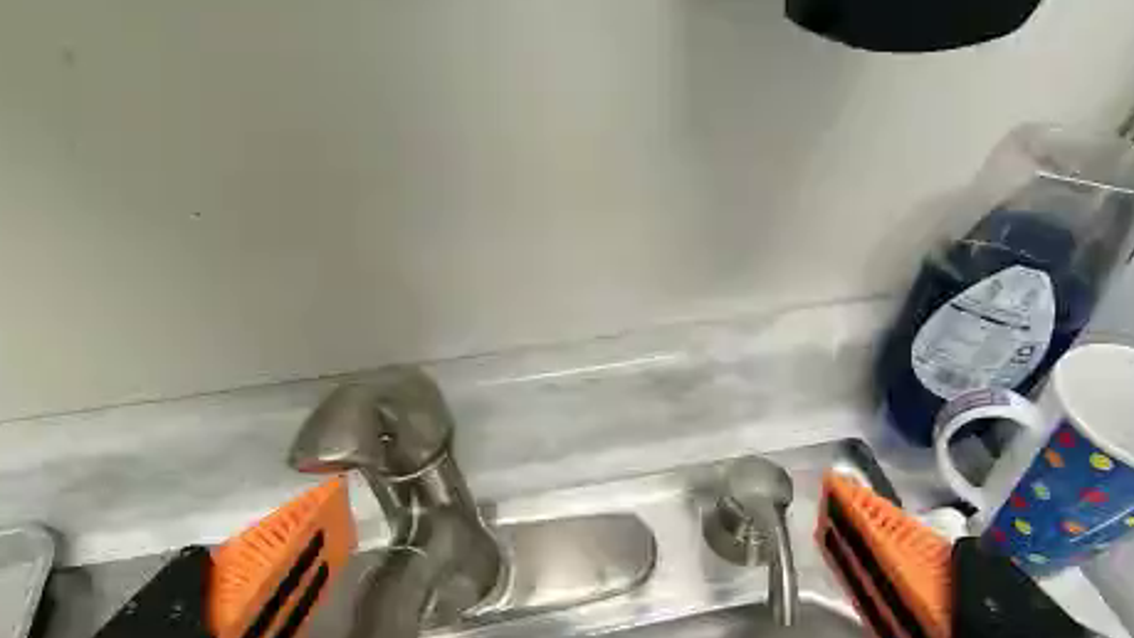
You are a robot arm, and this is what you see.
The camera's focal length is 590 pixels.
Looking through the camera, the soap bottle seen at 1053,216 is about 11 in away.
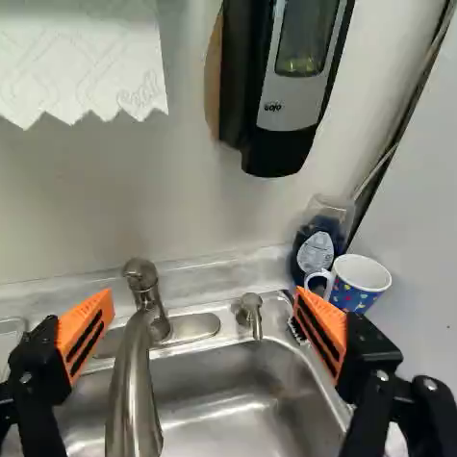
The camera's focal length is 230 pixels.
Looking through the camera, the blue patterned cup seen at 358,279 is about 15 in away.
